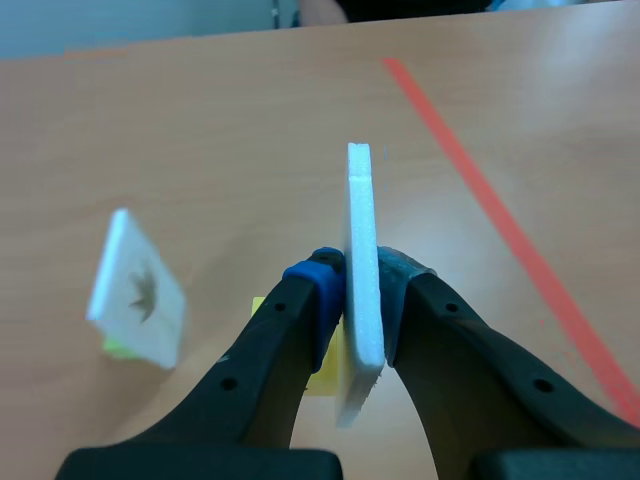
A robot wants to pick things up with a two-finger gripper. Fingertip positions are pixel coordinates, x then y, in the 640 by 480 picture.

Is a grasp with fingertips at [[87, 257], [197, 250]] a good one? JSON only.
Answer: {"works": true}

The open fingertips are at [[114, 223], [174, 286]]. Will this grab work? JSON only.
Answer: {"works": false, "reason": "slips"}

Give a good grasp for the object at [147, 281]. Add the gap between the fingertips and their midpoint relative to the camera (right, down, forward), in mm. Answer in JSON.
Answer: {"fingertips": [[84, 296], [185, 284]], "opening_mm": 49, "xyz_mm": [-94, 21, 196]}

